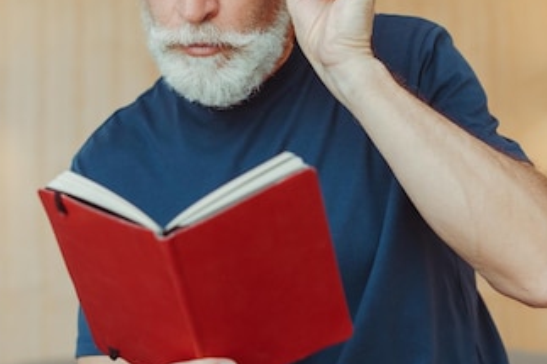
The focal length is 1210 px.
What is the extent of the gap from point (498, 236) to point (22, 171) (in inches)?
78.7

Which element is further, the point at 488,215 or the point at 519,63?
the point at 519,63

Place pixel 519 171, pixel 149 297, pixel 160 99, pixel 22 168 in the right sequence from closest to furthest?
pixel 149 297 < pixel 519 171 < pixel 160 99 < pixel 22 168

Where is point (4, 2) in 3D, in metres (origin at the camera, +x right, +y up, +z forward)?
(-0.67, 0.44, 2.99)

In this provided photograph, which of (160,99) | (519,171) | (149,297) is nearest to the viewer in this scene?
(149,297)

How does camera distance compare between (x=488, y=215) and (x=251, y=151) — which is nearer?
(x=488, y=215)

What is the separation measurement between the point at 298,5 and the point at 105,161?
0.31m

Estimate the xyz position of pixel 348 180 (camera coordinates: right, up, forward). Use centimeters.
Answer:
(8, 0, 131)

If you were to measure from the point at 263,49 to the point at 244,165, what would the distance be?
13 centimetres

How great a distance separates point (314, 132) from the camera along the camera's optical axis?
1342mm

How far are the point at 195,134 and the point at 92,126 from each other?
1.61 m

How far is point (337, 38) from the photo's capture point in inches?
46.6

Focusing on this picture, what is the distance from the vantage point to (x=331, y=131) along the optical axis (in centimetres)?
134

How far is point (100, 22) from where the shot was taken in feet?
9.81

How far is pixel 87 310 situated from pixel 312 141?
36cm

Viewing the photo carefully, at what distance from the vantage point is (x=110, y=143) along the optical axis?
1.42 meters

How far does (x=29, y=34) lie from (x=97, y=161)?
5.44 ft

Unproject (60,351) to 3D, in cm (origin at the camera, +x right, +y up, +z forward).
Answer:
(-51, -40, 292)

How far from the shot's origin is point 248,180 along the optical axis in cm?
92

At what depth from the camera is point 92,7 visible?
118 inches

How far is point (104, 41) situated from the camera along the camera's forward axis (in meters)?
2.99

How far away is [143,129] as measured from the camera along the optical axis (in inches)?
56.3

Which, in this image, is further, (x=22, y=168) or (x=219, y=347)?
(x=22, y=168)
